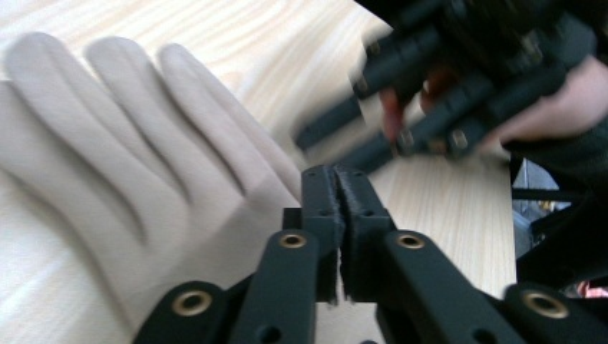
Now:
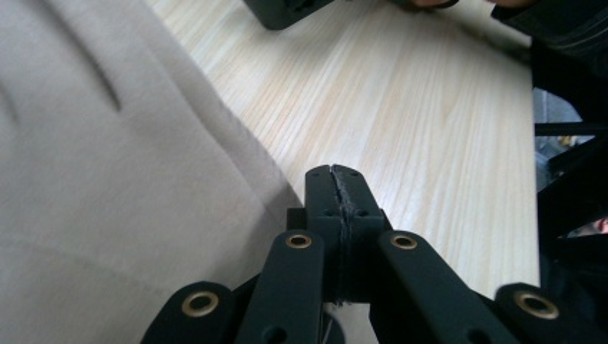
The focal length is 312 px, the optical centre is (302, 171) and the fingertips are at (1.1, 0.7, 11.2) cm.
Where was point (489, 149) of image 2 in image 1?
[477, 225]
